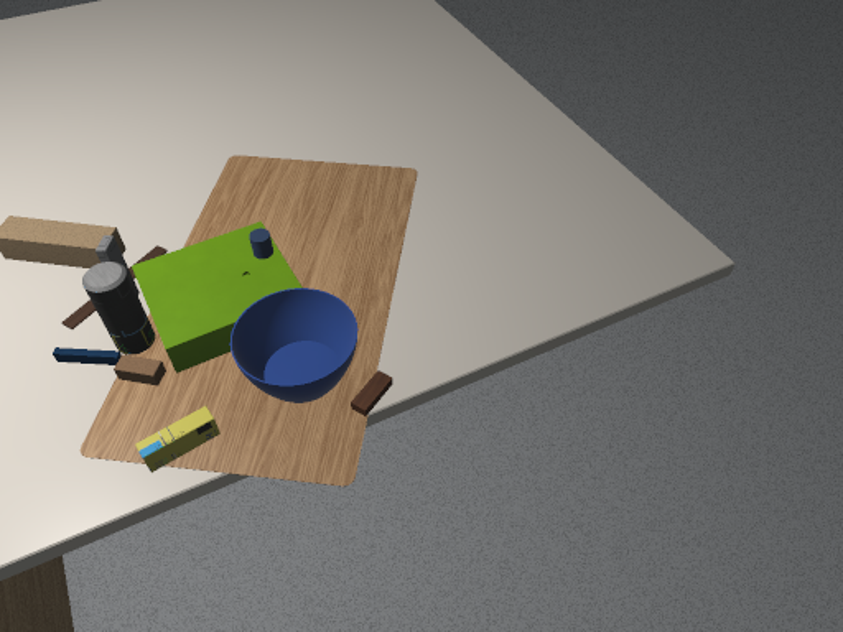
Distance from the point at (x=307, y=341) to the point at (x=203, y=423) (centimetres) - 18.5 cm
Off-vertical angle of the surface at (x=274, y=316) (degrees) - 19 degrees
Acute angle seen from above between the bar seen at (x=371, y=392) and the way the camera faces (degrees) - 33 degrees
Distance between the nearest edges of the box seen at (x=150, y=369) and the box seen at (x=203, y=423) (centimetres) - 9.3 cm
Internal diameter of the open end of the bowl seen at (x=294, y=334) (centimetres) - 15.4 cm
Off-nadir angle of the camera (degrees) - 41 degrees
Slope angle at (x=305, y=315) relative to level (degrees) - 69 degrees
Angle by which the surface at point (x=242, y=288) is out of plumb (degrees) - 90 degrees
